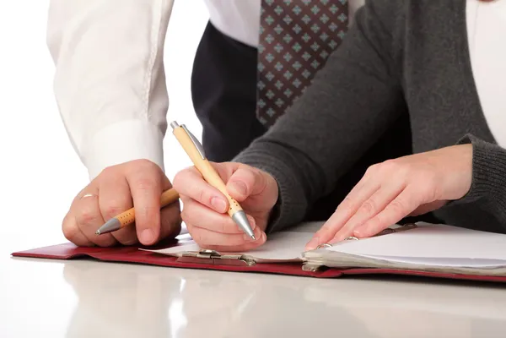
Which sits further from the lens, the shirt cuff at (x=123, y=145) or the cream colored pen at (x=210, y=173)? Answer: The shirt cuff.
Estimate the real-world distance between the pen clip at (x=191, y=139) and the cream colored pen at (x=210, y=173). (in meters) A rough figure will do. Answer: Approx. 0.05 m.
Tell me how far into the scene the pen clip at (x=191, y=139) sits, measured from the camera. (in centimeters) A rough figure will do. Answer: Approx. 99 cm.
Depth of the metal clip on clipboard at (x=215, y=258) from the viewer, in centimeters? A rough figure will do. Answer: Approx. 90 cm.
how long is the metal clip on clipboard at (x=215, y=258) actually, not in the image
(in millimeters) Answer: Approx. 69 mm.
